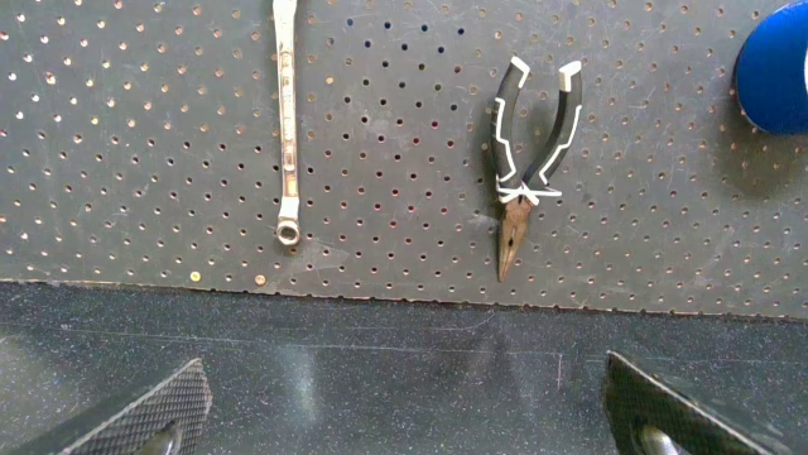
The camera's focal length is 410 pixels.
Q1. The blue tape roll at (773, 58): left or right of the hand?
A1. Right

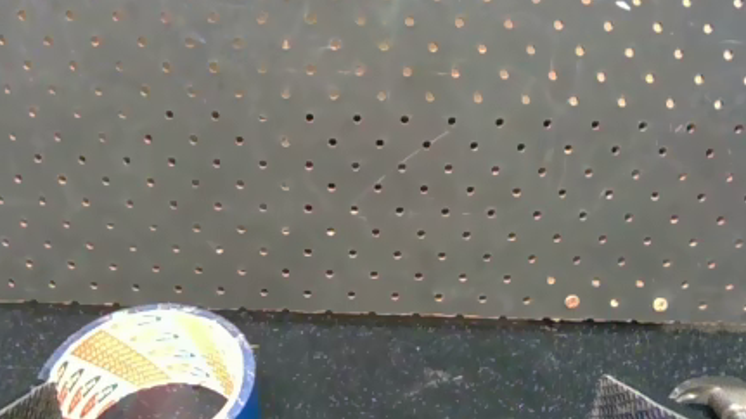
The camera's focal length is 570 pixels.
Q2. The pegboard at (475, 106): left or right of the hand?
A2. Right

